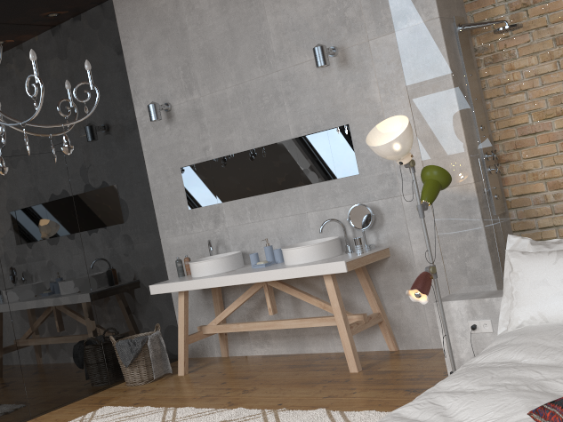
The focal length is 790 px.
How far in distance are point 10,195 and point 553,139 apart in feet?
13.4

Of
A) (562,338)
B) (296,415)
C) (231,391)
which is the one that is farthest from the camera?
(231,391)

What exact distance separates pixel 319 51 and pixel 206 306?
8.52ft

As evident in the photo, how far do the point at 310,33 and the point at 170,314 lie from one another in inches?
115

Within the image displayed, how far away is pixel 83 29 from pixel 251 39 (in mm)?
1665

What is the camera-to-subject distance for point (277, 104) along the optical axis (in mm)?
6162

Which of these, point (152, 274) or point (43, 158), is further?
point (152, 274)

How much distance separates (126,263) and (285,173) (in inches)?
68.2

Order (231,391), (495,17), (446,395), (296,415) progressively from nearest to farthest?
(446,395) < (495,17) < (296,415) < (231,391)

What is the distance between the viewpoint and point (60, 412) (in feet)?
20.0

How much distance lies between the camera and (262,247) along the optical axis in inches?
255

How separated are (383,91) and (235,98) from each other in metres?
1.42

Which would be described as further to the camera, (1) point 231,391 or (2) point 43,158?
(2) point 43,158

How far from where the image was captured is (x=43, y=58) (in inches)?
258

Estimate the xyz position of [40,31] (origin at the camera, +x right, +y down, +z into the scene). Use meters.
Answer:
(-2.01, -1.50, 6.58)

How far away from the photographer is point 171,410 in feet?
17.7

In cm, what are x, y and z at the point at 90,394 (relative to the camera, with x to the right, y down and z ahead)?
(-154, 148, 648)

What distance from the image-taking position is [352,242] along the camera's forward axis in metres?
5.90

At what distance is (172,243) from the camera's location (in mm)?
7155

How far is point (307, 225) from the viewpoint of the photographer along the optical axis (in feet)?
20.2

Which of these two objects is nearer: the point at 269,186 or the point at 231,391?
the point at 231,391

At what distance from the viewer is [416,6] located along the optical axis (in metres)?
4.58

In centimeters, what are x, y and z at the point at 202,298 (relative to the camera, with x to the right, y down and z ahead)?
(-70, 77, 701)
